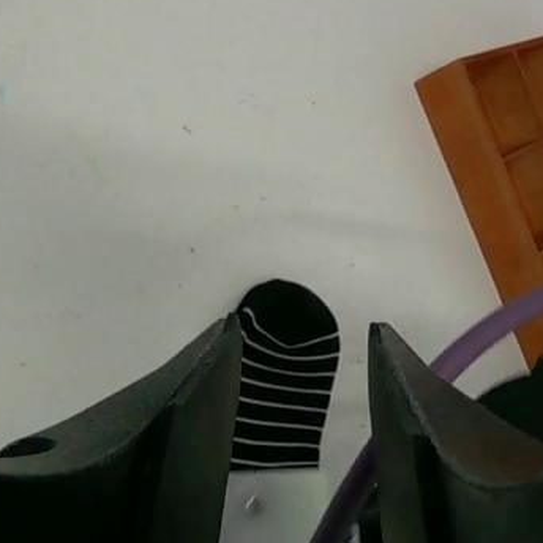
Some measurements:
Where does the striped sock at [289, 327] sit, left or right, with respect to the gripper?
Left.
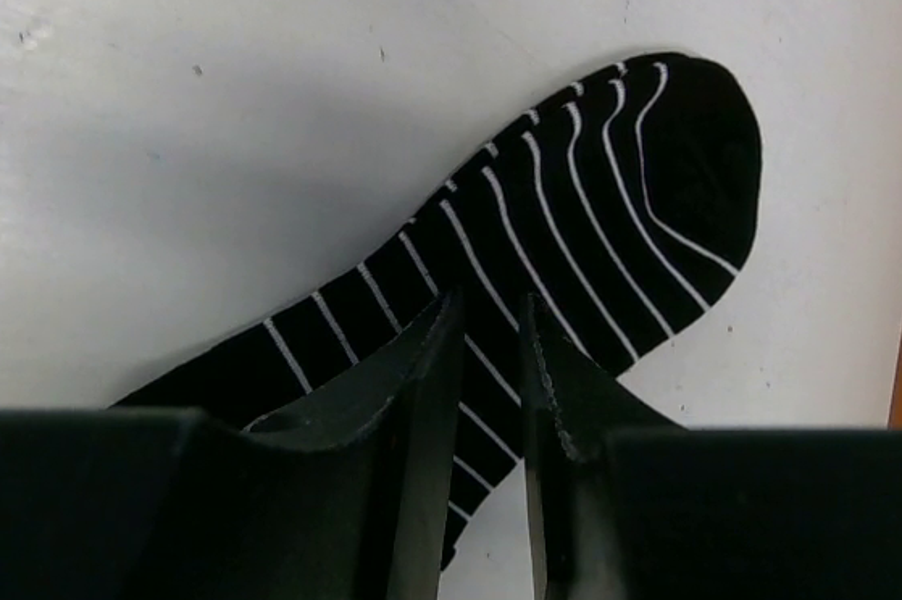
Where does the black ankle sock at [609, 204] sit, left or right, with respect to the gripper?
Right.
